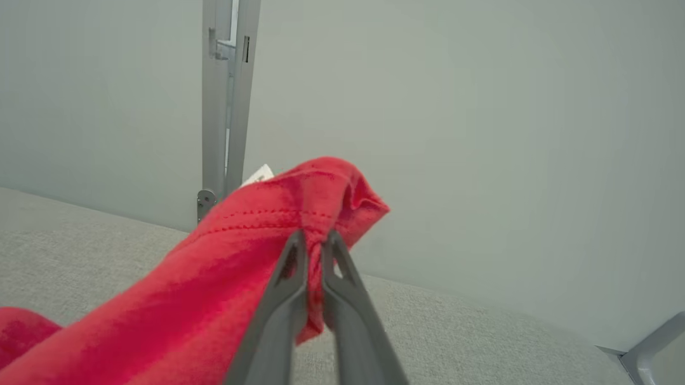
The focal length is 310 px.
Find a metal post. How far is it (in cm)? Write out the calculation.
Location: (219, 101)
Edge pixels: (202, 102), (250, 103)
Apparent size = sqrt((250 - 202)^2 + (103 - 102)^2) = 48 px
Real size ≈ 7.6 cm
Distance = focal length * real size / apparent size = 310 * 7.6 / 48 = 49.1 cm
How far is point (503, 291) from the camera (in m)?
0.627
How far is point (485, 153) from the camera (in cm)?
49.0
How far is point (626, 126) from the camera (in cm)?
43.9
